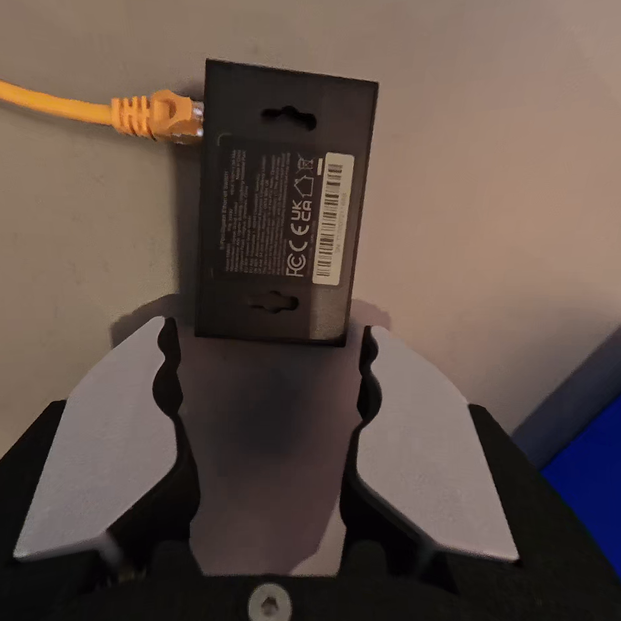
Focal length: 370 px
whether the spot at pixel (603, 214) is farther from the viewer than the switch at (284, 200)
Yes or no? yes
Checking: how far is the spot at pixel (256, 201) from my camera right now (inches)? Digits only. 4.7
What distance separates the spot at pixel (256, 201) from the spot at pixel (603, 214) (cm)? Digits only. 14.5
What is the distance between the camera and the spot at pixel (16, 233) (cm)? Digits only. 12.7
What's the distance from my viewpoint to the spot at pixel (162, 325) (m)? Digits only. 0.111
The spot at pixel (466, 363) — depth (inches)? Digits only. 6.5
